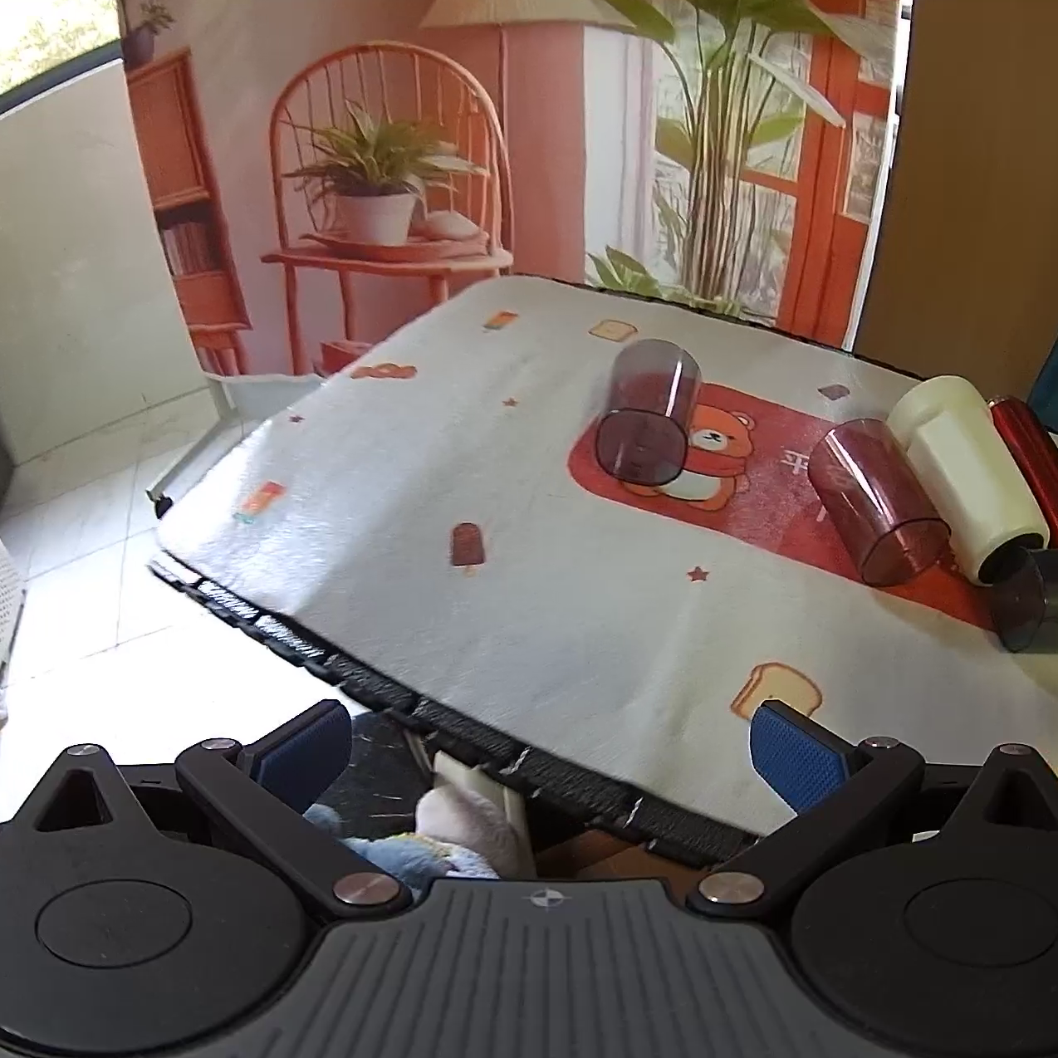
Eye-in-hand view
### Swinging the camera right or left: which one points it more at the cream cup at pixel [965, 473]?
right

### To correct an aim that landed on the smoky purple cup at pixel [645, 423] when the cream cup at pixel [965, 473] was the target, which way in the image should it move, left or right?
right

### If you nudge a selection box from the shiny red cup at pixel [1043, 473] to the smoky purple cup at pixel [645, 423] on this image using arrow keys, do you press right or left?
left

### Suppose someone pokes the shiny red cup at pixel [1043, 473] so it slides left in the picture; does it go toward the centre or away from the centre of the frame?
toward the centre

